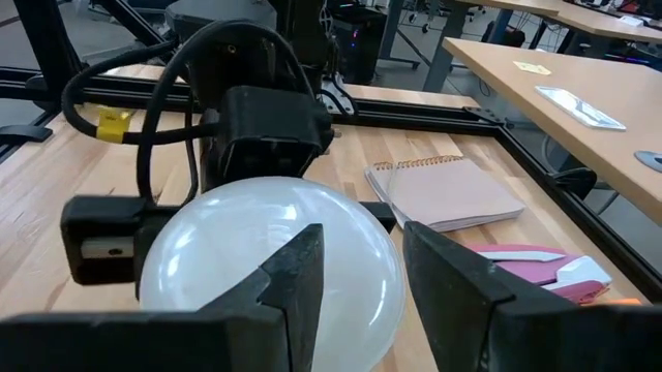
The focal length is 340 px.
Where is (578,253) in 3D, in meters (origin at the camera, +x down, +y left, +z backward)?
(0.082, -0.295, -0.397)

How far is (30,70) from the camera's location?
1.694ft

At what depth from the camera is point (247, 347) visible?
40 mm

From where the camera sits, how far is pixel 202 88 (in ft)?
0.64

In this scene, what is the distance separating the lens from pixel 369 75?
2531mm

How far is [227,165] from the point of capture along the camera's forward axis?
165 millimetres

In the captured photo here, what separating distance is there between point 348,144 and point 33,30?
456mm

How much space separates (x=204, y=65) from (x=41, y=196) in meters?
0.28

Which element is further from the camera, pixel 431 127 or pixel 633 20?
pixel 633 20

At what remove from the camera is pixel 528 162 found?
1.761ft

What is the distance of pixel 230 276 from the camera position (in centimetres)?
12.0

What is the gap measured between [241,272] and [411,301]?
0.23 metres

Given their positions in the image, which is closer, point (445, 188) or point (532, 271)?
point (532, 271)

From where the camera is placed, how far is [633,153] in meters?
0.52

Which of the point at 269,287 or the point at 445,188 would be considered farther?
the point at 445,188

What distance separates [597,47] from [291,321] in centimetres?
279.3

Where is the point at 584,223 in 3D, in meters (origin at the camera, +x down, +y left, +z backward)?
(0.050, -0.331, -0.434)

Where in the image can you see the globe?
(238, 257)
